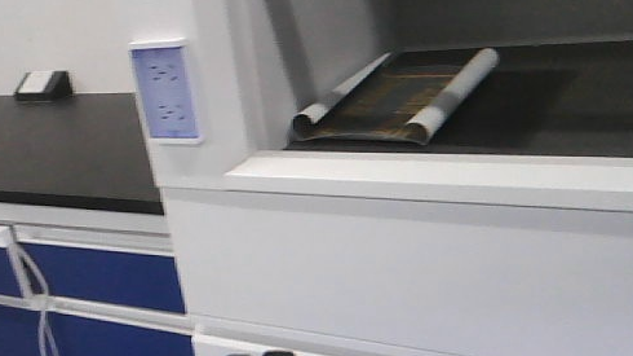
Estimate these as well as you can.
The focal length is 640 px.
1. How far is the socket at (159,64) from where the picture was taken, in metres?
Somewhere near 0.690 metres.
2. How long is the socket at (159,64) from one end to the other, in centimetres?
About 10.9 centimetres, I think.
